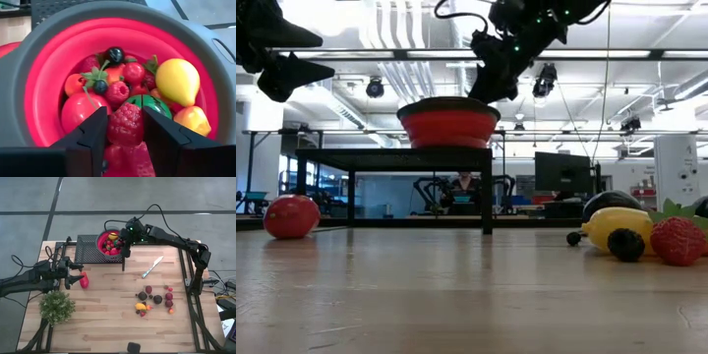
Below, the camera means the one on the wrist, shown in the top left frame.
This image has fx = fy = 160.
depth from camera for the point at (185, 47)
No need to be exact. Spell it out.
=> one hundred eighty-five millimetres
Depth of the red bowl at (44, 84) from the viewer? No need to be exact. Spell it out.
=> one hundred fifty-nine millimetres
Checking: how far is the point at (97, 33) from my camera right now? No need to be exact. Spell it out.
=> one hundred ninety-two millimetres
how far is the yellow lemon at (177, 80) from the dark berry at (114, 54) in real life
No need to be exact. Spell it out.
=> seventy-six millimetres
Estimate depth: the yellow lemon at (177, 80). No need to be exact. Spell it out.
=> one hundred fifty-seven millimetres
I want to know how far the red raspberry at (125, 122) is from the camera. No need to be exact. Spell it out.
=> ninety-five millimetres
